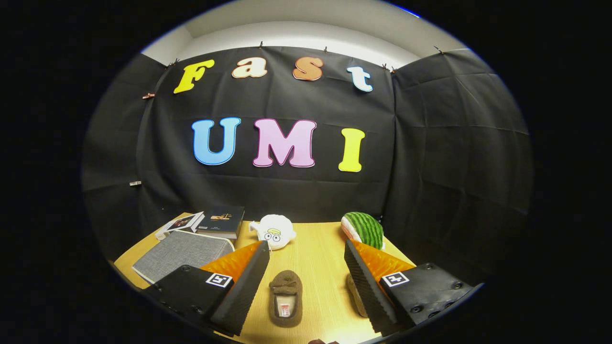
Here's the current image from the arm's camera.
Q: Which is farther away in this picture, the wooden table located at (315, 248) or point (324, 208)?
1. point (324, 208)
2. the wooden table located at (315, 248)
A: 1
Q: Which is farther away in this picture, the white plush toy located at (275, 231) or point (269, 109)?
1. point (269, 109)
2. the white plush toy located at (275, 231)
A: 1
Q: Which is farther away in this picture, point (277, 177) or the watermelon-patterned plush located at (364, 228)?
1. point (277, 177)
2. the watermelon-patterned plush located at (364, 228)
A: 1
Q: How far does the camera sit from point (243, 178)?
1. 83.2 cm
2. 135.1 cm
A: 1
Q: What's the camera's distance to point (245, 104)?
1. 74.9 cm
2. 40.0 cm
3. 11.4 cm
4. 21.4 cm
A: 1
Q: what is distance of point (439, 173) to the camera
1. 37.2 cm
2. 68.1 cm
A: 2
